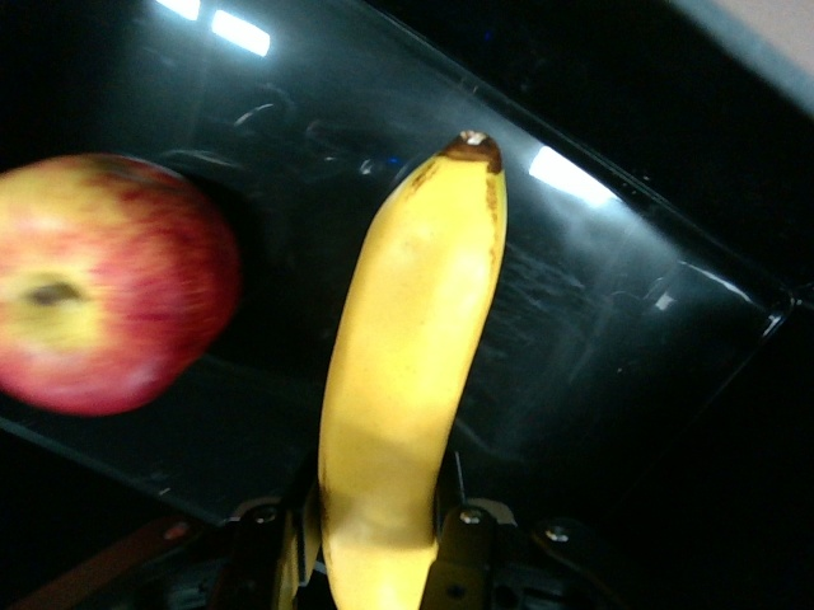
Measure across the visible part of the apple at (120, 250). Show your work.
Real span: about 7.0 cm
Opposite edges: (120, 156), (120, 412)
Apparent span = 412 - 156 = 256 px
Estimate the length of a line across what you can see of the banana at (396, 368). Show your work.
Real span: about 3.5 cm
Opposite edges: (332, 354), (465, 383)
Apparent span = sqrt((465 - 332)^2 + (383 - 354)^2) = 136 px
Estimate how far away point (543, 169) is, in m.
0.175
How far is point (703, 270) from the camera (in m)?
0.187
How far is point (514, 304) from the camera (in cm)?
19.2
